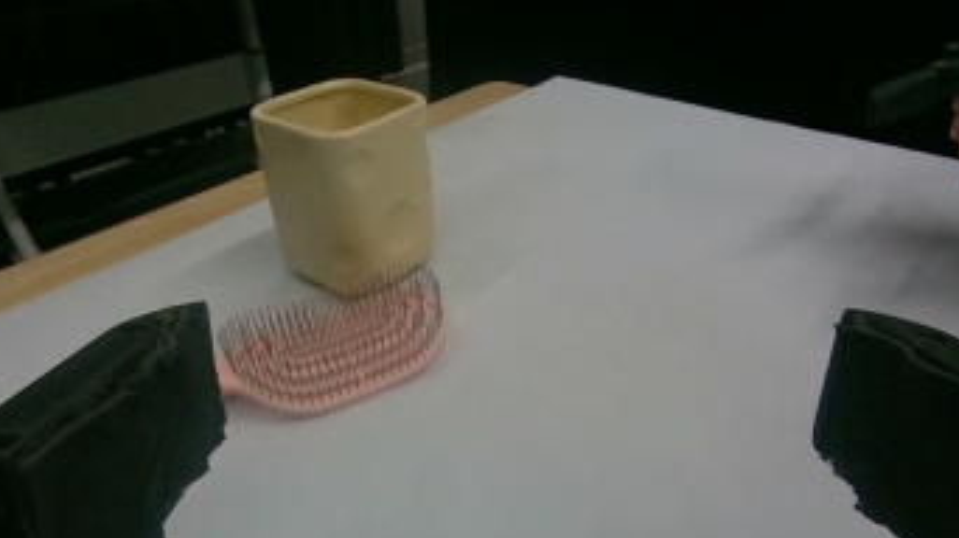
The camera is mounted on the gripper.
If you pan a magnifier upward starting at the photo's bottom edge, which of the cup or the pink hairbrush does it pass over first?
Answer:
the pink hairbrush
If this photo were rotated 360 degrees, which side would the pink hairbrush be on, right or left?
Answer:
left
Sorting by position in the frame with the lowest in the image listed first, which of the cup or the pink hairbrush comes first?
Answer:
the pink hairbrush
